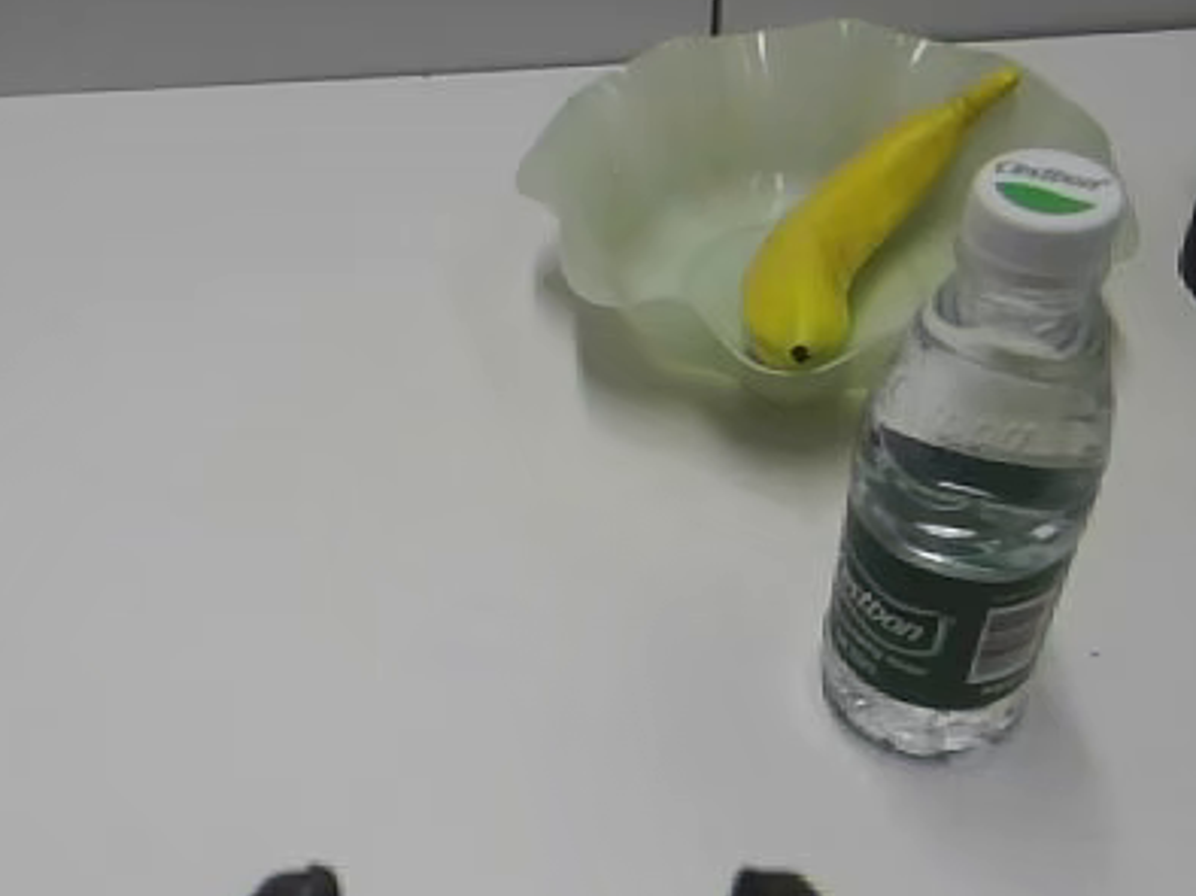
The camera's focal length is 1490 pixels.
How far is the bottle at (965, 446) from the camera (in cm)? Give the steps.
True size ≈ 5.7 cm
Edge pixels: (866, 413), (1096, 490)
Size in the image = √((1096 - 866)² + (490 - 413)²) = 243 px
Depth = focal length · true size / size in the image = 1490 · 5.7 / 243 = 35.0 cm
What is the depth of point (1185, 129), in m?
0.638
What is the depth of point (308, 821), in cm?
41.8
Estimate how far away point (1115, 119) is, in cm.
64.4
